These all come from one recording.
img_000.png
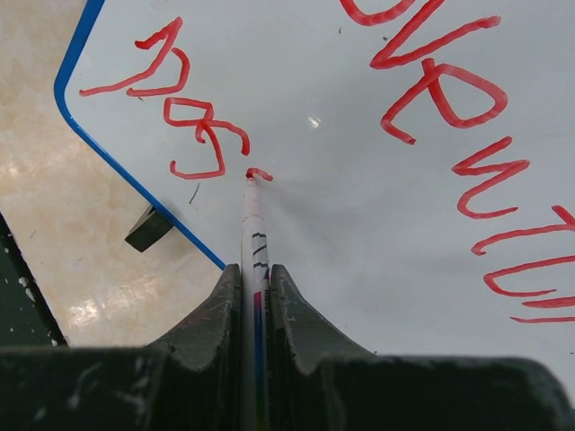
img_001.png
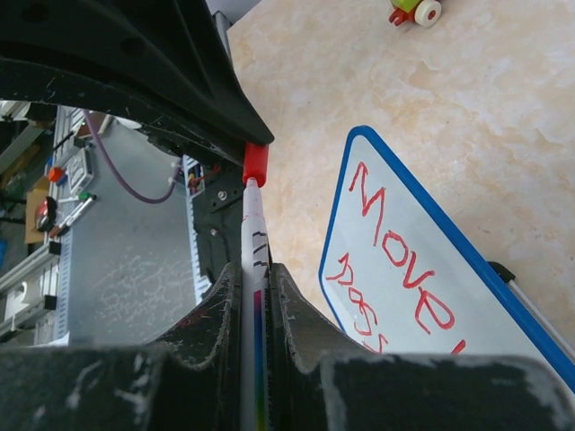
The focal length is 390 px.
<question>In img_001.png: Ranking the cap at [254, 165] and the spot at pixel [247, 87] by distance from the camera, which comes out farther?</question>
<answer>spot at pixel [247, 87]</answer>
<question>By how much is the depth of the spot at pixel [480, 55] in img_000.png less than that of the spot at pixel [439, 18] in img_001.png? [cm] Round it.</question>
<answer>33</answer>
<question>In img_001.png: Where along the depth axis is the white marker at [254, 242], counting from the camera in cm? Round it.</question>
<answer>15</answer>
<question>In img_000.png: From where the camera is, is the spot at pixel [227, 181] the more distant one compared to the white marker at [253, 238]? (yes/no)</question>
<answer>yes</answer>
